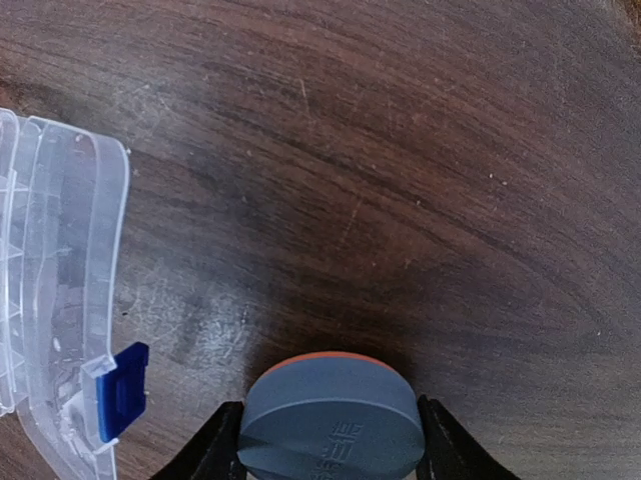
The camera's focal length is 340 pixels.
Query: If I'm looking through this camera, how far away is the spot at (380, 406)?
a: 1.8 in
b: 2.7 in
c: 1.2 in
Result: b
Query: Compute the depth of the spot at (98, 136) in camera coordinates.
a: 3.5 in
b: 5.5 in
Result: a
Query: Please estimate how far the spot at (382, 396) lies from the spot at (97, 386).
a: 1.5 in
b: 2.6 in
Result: b
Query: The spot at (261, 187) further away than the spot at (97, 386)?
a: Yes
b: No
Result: a
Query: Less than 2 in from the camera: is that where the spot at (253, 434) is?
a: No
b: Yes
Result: a
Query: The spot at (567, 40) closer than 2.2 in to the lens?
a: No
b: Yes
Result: a
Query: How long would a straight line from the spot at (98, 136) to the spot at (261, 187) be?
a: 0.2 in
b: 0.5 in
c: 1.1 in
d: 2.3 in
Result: d
